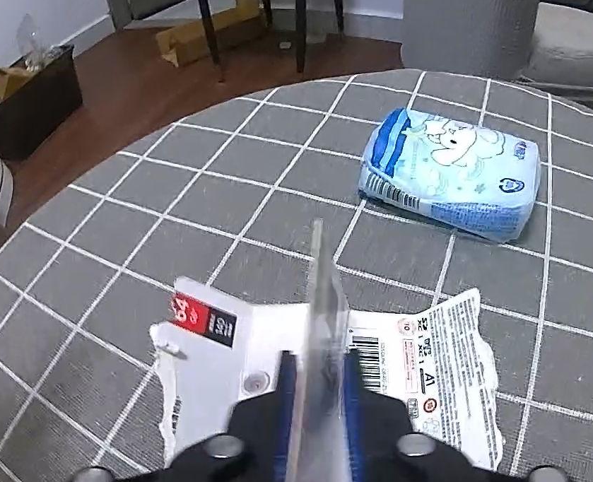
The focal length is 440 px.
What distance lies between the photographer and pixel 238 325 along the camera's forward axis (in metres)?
0.139

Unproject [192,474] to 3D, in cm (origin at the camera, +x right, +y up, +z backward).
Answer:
(-1.9, -4.1, -6.8)

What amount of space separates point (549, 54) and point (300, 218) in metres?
0.749

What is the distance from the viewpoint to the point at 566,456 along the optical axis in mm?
104

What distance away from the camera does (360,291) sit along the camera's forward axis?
157 mm

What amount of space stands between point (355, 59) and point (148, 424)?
1.476 meters

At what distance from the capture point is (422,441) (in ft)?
0.252

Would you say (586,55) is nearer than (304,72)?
Yes

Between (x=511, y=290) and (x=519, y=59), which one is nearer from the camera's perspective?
(x=511, y=290)

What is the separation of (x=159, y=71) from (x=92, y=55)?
0.622 metres

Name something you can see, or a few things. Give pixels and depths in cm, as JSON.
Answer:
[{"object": "soft blue-and-white tissue pack", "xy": [451, 182], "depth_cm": 16.6}, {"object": "torn card package", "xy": [412, 359], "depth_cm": 13.3}]

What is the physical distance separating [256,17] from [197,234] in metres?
1.619

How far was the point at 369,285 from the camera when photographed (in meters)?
0.158

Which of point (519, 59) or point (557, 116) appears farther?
point (519, 59)

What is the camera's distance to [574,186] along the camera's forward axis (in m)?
0.181

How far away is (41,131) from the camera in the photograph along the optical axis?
4.216 feet

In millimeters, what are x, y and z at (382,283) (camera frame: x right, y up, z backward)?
(31, -16, -158)

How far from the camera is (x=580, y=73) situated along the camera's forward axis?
67.5 cm
